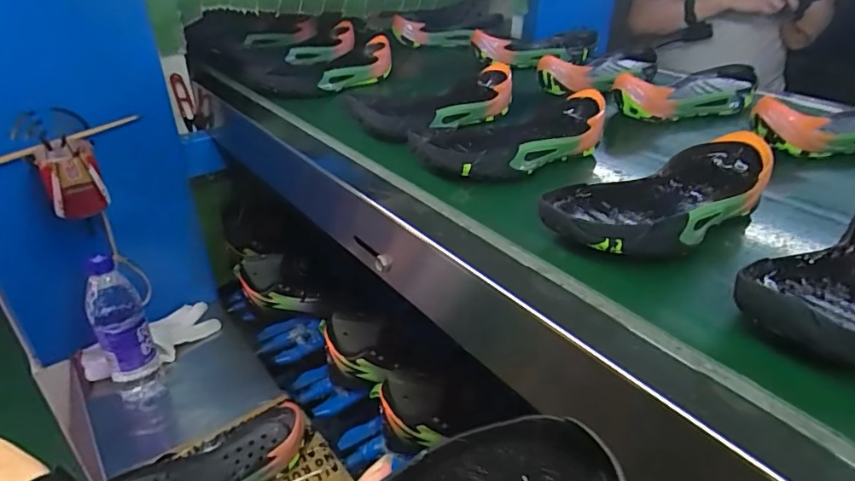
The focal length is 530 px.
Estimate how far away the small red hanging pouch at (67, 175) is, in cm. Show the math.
Edge pixels: (58, 141), (84, 219)
Real size: about 11.2 cm
Size in pixels = sqrt((84 - 58)^2 + (219 - 141)^2) = 82 px
Distance = focal length * real size / size in pixels = 530 * 11.2 / 82 = 72.4 cm
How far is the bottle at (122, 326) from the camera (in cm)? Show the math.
Edge pixels: (95, 255), (142, 378)
Real size: about 18.3 cm
Size in pixels = sqrt((142 - 95)^2 + (378 - 255)^2) = 132 px
Distance = focal length * real size / size in pixels = 530 * 18.3 / 132 = 73.5 cm
